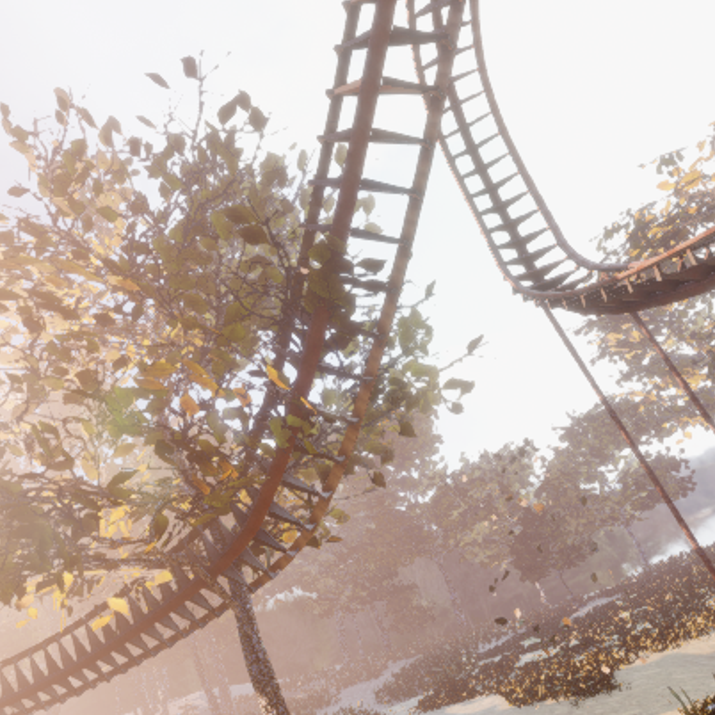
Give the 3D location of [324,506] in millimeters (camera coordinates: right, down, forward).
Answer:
(-797, 3401, 12660)

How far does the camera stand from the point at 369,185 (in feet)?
36.4

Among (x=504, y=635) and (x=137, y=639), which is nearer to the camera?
(x=137, y=639)

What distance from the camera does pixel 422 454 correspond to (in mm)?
68188

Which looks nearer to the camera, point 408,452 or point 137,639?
point 137,639

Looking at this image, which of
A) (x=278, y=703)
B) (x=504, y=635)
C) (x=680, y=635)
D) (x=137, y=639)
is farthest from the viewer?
(x=504, y=635)

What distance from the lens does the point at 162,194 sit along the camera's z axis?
11.9m

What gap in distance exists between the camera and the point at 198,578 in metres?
13.7

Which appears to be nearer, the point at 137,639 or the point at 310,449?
the point at 310,449

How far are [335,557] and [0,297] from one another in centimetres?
7281

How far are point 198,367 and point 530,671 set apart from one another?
26662 mm

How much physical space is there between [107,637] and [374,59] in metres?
17.3

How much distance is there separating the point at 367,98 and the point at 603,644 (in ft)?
93.5

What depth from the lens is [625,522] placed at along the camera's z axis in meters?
68.8

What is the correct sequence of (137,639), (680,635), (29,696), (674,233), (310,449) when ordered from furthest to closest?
(674,233)
(680,635)
(29,696)
(137,639)
(310,449)

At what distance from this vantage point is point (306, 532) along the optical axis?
12995mm

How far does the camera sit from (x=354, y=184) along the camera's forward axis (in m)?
10.9

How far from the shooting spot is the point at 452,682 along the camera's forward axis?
1327 inches

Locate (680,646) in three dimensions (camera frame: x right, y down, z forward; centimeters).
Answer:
(1281, 1174, 2374)

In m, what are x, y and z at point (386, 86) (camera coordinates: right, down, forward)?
(0.44, -4.90, 11.05)

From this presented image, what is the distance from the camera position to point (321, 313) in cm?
1112

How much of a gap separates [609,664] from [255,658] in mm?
18777

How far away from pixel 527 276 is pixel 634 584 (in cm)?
3952
